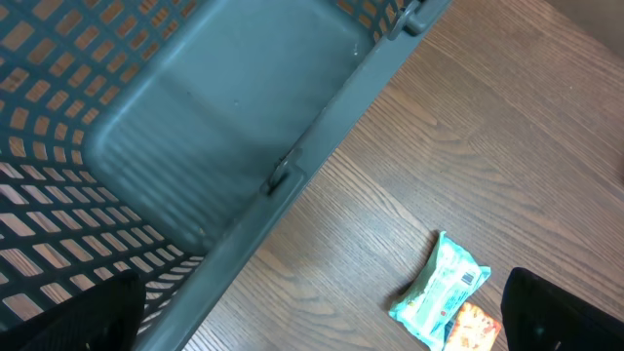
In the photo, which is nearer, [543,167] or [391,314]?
[391,314]

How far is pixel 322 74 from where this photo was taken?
0.418 m

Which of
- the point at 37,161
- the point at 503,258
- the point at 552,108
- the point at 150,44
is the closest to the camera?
the point at 37,161

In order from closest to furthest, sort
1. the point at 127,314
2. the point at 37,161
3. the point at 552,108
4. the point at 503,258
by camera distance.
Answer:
the point at 127,314, the point at 37,161, the point at 503,258, the point at 552,108

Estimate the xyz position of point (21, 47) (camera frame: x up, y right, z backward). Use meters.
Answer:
(0.109, -0.245, -0.264)

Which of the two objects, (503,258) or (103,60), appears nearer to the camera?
(103,60)

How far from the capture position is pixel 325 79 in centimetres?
41.7

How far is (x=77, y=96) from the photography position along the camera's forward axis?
34.1 centimetres

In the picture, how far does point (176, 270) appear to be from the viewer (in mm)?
317

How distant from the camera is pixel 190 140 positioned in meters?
0.402

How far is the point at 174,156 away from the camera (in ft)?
1.311

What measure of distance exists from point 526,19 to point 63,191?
0.637 metres

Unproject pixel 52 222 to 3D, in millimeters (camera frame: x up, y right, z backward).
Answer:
(-41, -233, -279)

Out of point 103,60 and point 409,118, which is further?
point 409,118

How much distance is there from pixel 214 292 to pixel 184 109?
33.0 centimetres

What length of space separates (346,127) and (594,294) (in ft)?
1.548

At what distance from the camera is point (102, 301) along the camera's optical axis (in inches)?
2.99

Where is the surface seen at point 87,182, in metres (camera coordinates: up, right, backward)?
(-0.007, -0.262, -0.363)

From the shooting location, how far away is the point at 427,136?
43.4 cm

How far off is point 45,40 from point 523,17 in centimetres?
58.7

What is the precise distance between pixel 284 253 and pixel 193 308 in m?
0.282

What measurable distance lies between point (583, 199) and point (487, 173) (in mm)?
135

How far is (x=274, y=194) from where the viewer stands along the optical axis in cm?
14.1
